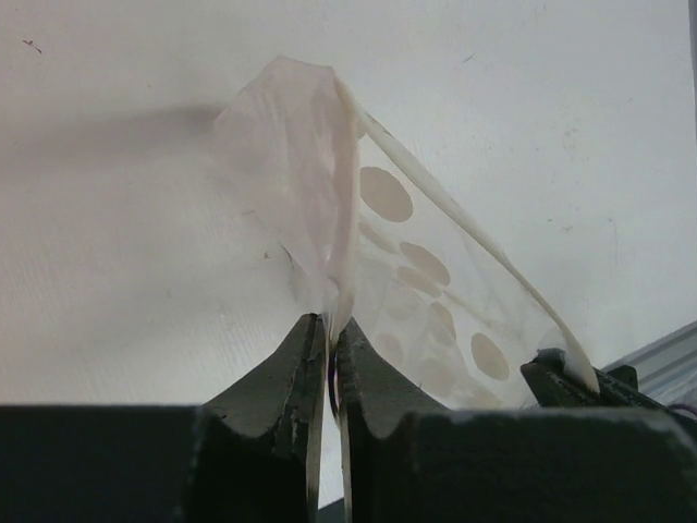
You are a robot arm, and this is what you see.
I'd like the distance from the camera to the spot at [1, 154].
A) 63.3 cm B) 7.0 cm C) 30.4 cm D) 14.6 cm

C) 30.4 cm

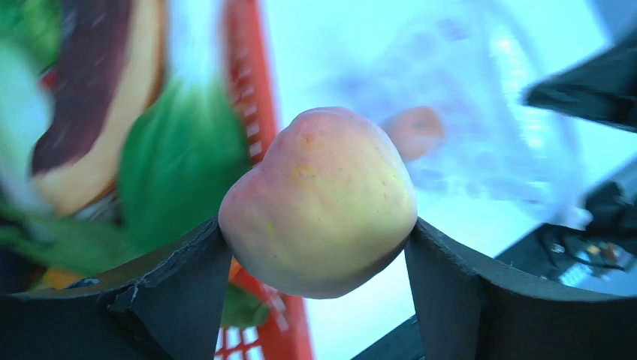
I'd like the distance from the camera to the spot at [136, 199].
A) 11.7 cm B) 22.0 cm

B) 22.0 cm

